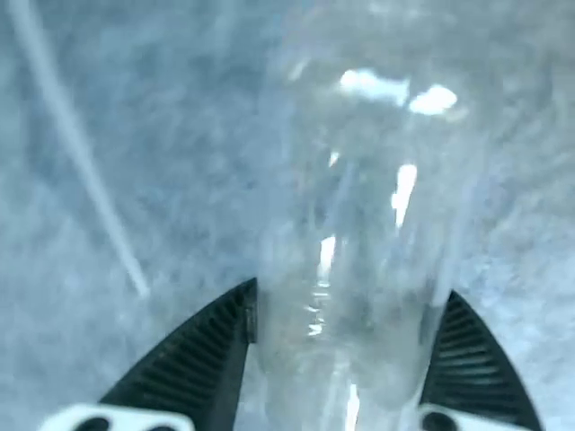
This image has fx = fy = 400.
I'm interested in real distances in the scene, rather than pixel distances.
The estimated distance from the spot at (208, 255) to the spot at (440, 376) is 7.0 centimeters.
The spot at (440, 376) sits 8.8 centimeters from the camera.
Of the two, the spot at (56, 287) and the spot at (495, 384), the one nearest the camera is the spot at (495, 384).
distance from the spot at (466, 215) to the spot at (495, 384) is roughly 4.4 centimeters
